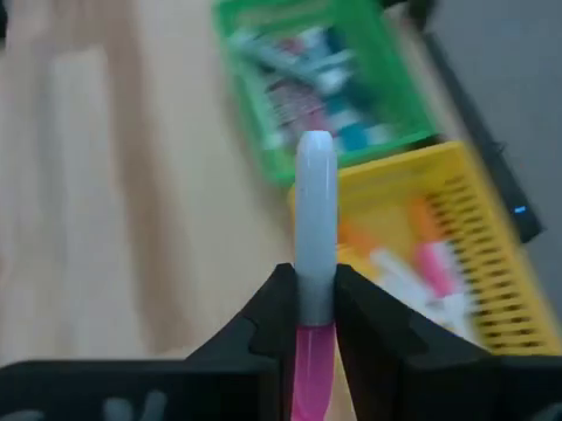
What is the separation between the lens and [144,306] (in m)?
0.262

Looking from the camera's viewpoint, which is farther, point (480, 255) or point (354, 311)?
point (480, 255)

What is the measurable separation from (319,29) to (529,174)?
3.883 feet

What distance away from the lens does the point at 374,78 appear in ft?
0.947

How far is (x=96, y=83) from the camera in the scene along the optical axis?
32.3 cm

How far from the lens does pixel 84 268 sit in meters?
0.270

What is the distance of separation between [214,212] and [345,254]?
10.1cm

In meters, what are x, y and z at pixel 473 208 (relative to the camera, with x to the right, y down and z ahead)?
(0.122, -0.001, 0.241)

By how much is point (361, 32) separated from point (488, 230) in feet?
0.574

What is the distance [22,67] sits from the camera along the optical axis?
32.9 centimetres

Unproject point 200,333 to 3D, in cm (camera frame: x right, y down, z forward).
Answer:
(-5.4, 8.4, 25.6)

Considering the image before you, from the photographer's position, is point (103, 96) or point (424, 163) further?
point (103, 96)

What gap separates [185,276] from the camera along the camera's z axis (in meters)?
0.269

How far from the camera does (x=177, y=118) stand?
0.311 meters

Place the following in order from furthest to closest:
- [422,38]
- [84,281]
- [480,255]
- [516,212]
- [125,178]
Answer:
[516,212]
[422,38]
[125,178]
[84,281]
[480,255]

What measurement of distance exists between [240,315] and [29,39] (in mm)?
386

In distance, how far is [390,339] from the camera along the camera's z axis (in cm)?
6.4

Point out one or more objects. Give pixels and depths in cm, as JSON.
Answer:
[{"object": "yellow bin", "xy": [452, 253], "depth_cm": 26.3}, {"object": "pink-and-white marker", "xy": [313, 222], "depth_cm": 9.7}, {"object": "green bin", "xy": [319, 81], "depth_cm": 27.8}]
